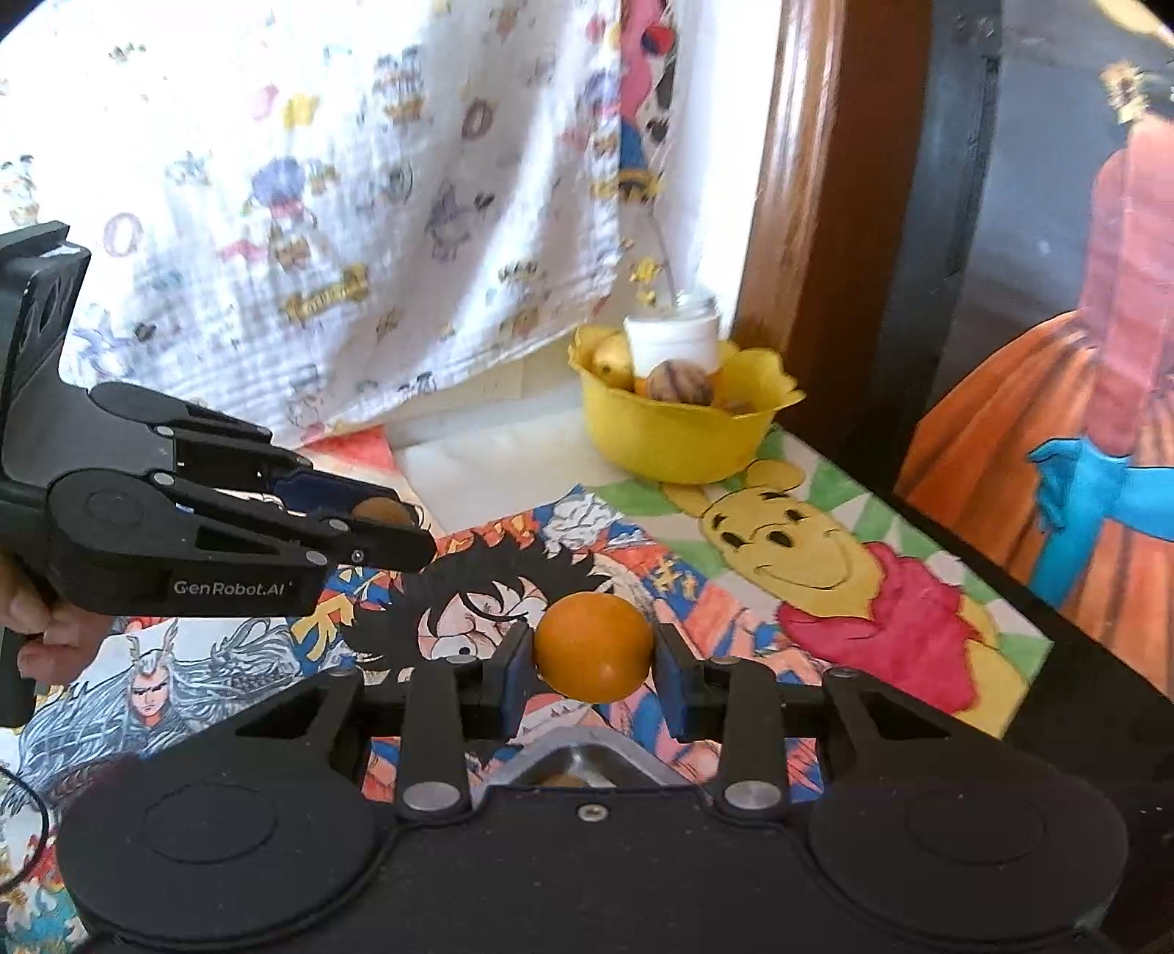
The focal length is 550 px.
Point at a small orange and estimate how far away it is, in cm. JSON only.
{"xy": [593, 641], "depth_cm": 13.3}
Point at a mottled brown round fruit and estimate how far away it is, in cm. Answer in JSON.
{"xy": [674, 382], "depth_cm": 40.2}
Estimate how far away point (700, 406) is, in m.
0.402
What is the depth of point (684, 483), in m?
0.480
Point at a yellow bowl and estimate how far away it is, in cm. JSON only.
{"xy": [662, 442], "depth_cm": 44.1}
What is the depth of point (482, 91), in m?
0.339
